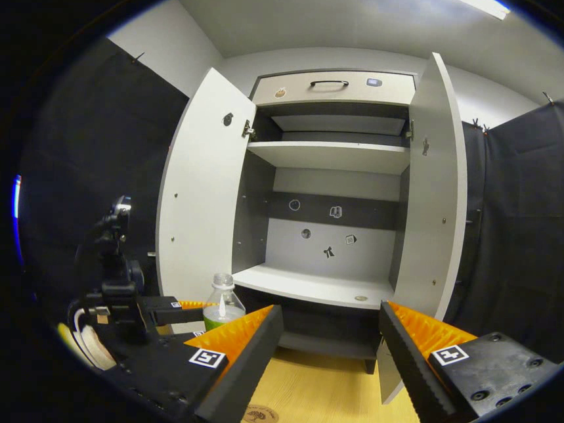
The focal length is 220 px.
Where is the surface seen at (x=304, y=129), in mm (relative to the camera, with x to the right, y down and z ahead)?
(80, -376, 786)

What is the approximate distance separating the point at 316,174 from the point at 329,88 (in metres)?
0.35

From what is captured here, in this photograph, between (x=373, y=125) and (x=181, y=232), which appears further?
(x=373, y=125)

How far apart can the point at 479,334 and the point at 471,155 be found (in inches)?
46.14

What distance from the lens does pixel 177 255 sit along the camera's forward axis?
0.40 metres

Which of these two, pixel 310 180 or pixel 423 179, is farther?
pixel 310 180

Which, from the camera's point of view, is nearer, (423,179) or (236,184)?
(423,179)

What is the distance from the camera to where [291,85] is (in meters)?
0.55

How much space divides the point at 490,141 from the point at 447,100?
3.845ft

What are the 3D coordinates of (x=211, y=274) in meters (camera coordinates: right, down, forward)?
(-0.192, 0.181, 0.503)

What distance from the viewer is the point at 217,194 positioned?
20.22 inches

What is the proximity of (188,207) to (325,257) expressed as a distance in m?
0.49

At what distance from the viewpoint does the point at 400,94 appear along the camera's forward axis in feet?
1.41

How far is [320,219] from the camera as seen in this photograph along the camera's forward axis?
2.351ft

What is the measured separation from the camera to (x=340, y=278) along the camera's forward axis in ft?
2.07

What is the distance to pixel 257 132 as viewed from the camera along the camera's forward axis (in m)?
0.64

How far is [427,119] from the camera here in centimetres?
29.1
